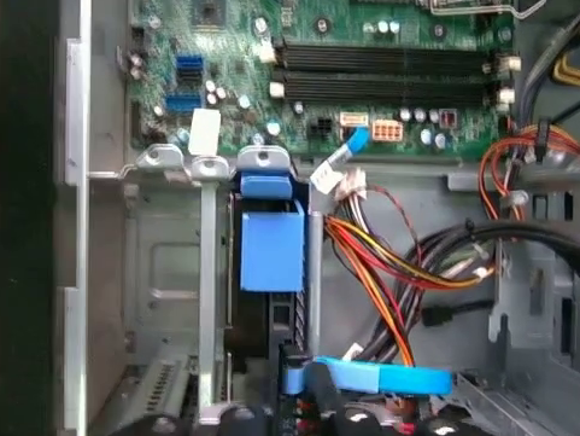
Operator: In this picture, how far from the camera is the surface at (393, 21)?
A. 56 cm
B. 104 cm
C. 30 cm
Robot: C
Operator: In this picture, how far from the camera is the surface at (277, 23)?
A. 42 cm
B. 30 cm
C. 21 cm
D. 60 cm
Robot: B
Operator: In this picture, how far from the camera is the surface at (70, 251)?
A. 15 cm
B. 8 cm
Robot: A
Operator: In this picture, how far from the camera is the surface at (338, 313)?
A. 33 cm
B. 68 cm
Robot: A
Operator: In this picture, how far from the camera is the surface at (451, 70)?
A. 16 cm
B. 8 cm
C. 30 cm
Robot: C
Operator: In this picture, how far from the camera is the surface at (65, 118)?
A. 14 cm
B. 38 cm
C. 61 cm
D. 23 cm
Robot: A
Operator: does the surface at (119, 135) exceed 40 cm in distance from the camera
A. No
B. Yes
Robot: A
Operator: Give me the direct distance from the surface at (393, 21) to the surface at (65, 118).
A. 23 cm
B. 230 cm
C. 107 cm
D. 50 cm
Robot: A
